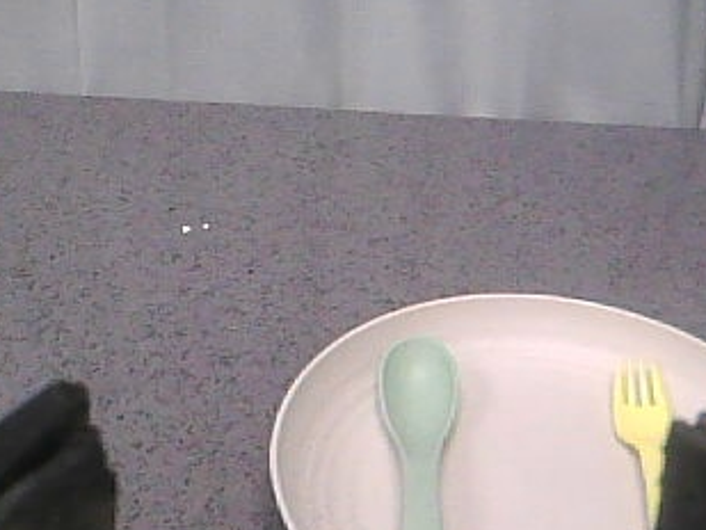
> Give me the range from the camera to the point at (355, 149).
747 millimetres
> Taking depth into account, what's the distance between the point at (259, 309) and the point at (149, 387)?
80 millimetres
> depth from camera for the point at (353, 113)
802 millimetres
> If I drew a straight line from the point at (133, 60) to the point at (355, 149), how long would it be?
175 millimetres
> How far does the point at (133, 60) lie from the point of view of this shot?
792 millimetres
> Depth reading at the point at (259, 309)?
583 millimetres
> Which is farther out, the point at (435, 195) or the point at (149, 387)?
the point at (435, 195)
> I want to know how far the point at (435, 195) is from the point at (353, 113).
135 millimetres
